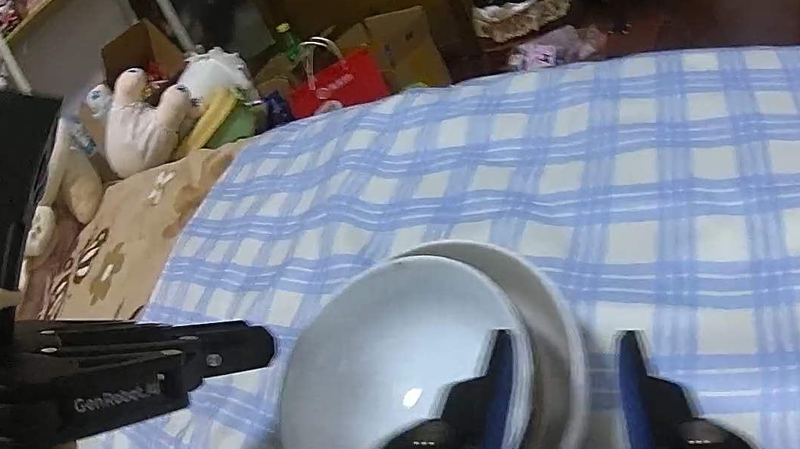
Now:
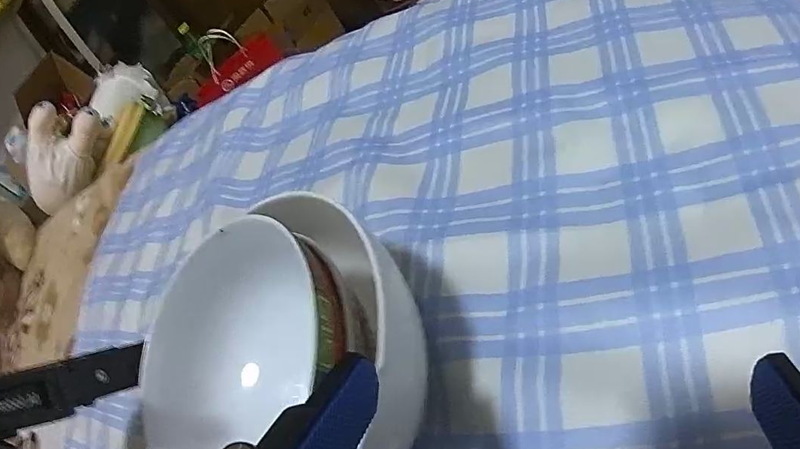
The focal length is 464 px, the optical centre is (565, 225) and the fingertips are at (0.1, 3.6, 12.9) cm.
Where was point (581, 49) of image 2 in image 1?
[719, 146]
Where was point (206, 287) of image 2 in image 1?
[371, 309]
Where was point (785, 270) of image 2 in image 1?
out of view
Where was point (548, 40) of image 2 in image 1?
[689, 132]
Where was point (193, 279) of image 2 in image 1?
[359, 299]
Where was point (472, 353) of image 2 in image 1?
[615, 404]
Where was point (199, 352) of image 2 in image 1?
[344, 367]
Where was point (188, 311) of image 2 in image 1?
[345, 326]
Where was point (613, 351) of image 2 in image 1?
[738, 415]
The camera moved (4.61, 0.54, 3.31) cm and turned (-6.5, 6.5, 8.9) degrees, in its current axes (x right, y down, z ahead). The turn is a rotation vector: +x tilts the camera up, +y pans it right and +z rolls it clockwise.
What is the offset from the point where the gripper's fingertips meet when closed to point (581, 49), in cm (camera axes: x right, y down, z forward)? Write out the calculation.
Same point in image 1: (719, 146)
Lens distortion: too large to triangulate
Depth ≈ 25.0 cm
Right of the camera ≈ 0.9 cm
Down from the camera ≈ -10.0 cm
From the fingertips = (right, down, depth) − fingertips = (0.9, -10.0, 25.0) − (0.1, 3.6, 12.9) = (0.8, -13.6, 12.1) cm
Would the fingertips close on that exact spot? no
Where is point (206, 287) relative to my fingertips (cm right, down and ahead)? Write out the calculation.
Same point in image 1: (371, 309)
Lens distortion: too large to triangulate
Depth ≈ 15.1 cm
Right of the camera ≈ -15.1 cm
Down from the camera ≈ 2.6 cm
From the fingertips = (right, down, depth) − fingertips = (-15.1, 2.6, 15.1) − (0.1, 3.6, 12.9) = (-15.2, -1.0, 2.2) cm
Would the fingertips close on that exact spot? no
